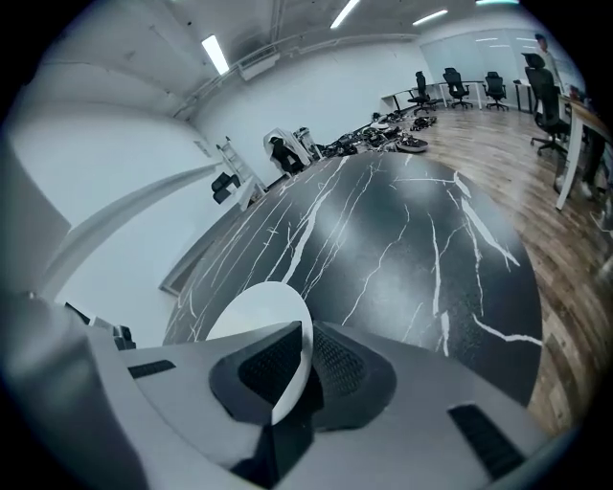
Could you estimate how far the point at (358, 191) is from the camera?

About 223 mm.

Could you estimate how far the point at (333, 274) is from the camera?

About 149 mm.

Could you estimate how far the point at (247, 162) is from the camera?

About 3438 mm.

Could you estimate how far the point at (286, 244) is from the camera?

About 233 mm.

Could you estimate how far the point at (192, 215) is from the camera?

About 1567 mm.

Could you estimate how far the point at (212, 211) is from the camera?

About 2045 mm.

